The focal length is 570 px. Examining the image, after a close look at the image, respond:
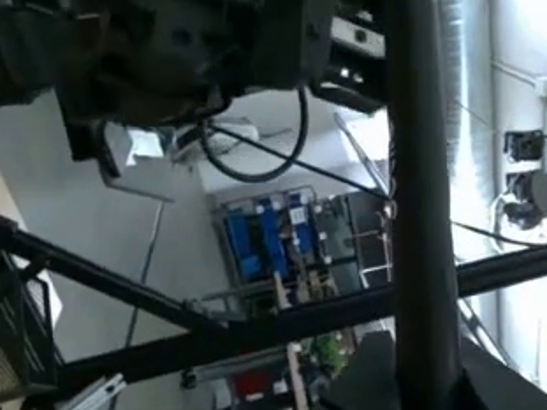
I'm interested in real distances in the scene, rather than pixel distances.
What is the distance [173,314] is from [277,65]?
487mm

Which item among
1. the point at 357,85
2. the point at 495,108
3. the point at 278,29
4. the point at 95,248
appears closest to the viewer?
the point at 278,29

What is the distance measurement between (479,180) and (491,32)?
3.793 feet

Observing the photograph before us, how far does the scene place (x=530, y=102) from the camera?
12.884 ft

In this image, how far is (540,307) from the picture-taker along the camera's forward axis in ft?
12.964

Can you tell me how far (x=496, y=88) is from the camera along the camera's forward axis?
4432mm

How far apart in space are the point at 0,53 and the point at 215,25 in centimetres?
37.8

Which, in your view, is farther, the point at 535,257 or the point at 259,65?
the point at 535,257

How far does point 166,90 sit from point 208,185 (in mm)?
5182

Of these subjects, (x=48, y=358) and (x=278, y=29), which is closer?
(x=278, y=29)

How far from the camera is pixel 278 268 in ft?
16.657

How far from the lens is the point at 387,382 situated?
7.9 cm

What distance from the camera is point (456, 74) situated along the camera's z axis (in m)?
4.345

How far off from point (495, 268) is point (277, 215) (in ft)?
14.845

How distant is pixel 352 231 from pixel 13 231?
4.580 meters

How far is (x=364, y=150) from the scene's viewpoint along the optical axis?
5.202 meters

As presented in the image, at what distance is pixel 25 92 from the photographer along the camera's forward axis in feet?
1.855

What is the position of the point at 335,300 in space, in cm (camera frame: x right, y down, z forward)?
(7.7, 11.8, 70.1)

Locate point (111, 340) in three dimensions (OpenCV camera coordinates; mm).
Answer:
(-897, 769, 3337)

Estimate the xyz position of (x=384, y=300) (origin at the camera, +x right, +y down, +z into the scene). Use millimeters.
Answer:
(138, 118, 690)

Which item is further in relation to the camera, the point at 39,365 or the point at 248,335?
the point at 248,335

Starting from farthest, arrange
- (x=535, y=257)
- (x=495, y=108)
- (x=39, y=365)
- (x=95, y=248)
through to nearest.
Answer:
(x=495, y=108) > (x=95, y=248) > (x=535, y=257) > (x=39, y=365)

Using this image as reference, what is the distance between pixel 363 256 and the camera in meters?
5.034
